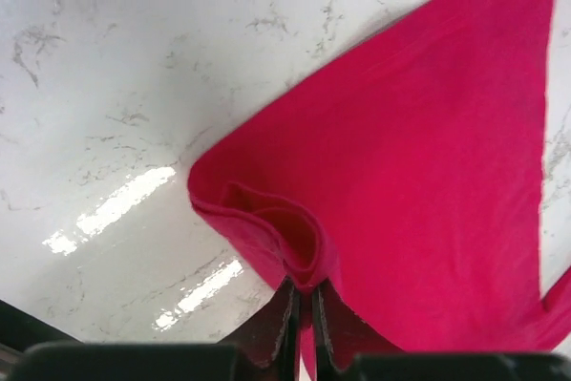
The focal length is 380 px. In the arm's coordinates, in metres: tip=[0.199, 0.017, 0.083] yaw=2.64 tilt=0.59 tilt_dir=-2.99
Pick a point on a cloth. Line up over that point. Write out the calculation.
Cloth: at (388, 179)
Going straight down, the gripper lands at: (240, 201)
Offset right in the image ~ 0.103 m
Offset up in the image ~ -0.006 m (as if seen from straight overhead; perspective puts the point's pixel above the landing spot)
Image right, in the arm's axes = (cos(yaw), sin(yaw)) = (cos(2.64), sin(2.64)) = (-0.877, 0.481)
Image up, in the arm's axes = (-sin(yaw), cos(yaw)) = (-0.481, -0.877)
Move = offset right * image right + offset up * image up = 0.103 * (-0.877, 0.481) + (-0.006) * (-0.481, -0.877) = (-0.087, 0.055) m
Goal = tip + move = (0.199, 0.017) + (-0.087, 0.055) = (0.112, 0.072) m
Length of the move = sqrt((-0.087)**2 + 0.055**2) = 0.103 m
Lined up before the move (within 0.02 m)? 0.103 >= 0.02, so no
